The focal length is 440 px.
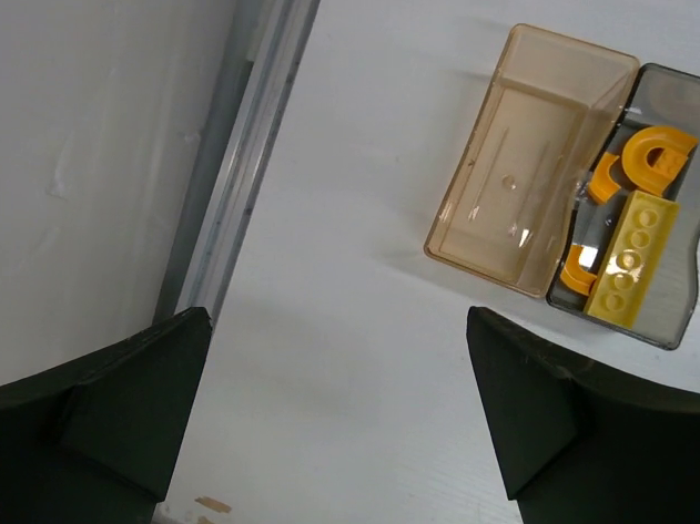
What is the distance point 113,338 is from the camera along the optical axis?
380 millimetres

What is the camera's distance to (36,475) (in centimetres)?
7.0

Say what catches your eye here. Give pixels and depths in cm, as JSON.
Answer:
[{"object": "metal rail", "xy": [232, 163], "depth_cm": 40.1}, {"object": "yellow ridged plate", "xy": [631, 257], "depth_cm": 30.3}]

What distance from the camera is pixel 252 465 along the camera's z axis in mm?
352

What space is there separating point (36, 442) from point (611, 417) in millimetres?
93

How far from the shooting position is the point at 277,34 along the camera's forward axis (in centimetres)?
40.0

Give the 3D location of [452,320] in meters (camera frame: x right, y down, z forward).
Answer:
(0.079, 0.045, 0.334)

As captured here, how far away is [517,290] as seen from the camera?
0.312 meters

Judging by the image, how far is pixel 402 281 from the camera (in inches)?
13.44

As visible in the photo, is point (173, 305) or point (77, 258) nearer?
point (77, 258)

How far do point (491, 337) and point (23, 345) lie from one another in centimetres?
30.7

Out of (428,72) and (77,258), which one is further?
(428,72)

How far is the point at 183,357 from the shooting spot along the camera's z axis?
0.426ft

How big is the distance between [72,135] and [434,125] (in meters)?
0.256

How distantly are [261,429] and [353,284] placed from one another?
0.464ft

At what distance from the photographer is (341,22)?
36.1 cm

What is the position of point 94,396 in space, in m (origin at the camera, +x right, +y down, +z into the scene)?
(-0.051, 0.027, 0.086)

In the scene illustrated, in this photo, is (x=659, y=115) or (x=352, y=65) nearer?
(x=659, y=115)
